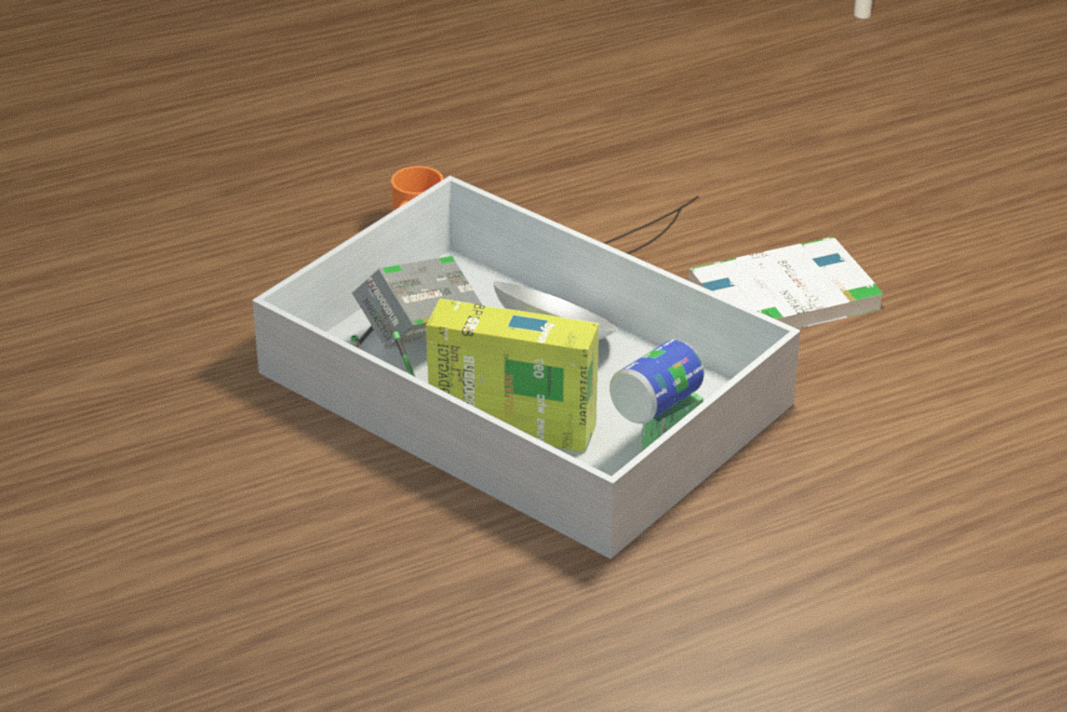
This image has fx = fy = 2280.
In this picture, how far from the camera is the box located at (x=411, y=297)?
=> Close to 3.02 meters.
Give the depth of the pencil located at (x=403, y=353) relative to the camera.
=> Somewhere near 2.98 meters.
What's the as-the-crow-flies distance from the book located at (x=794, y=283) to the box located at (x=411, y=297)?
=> Roughly 0.56 meters.
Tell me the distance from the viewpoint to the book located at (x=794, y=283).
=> Estimated at 3.21 meters.
